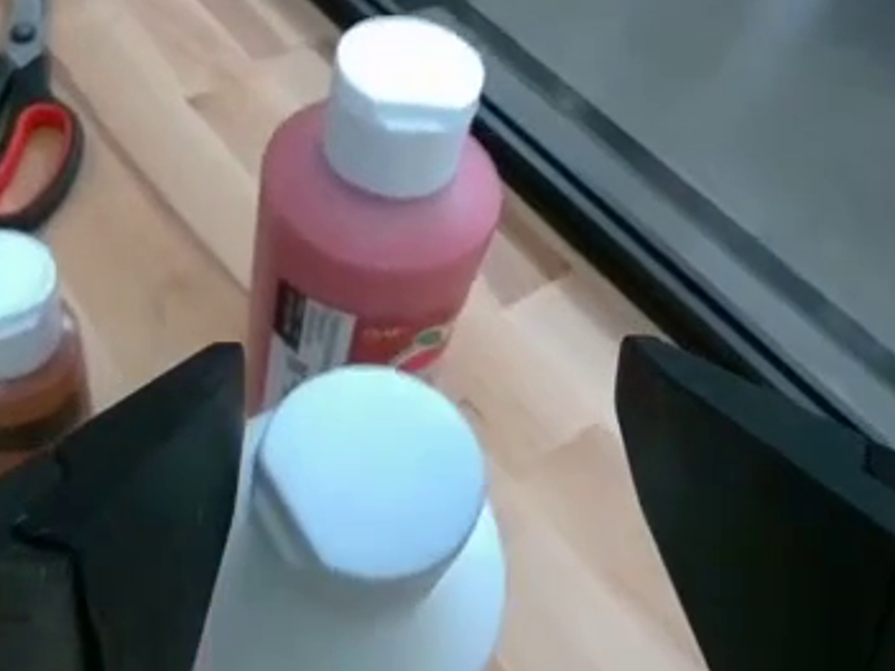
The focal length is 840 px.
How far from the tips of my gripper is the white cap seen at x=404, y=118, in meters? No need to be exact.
0.05
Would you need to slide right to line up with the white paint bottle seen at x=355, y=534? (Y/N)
N
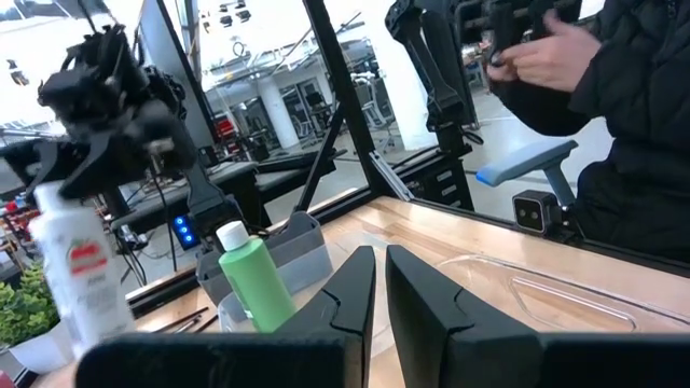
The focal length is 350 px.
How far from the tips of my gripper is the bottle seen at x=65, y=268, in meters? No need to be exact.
0.33
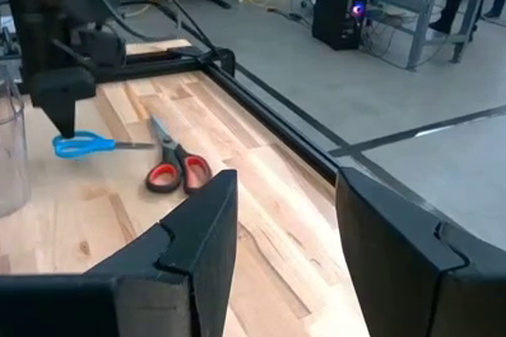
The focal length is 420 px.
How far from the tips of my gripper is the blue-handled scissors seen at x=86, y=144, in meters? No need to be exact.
0.44
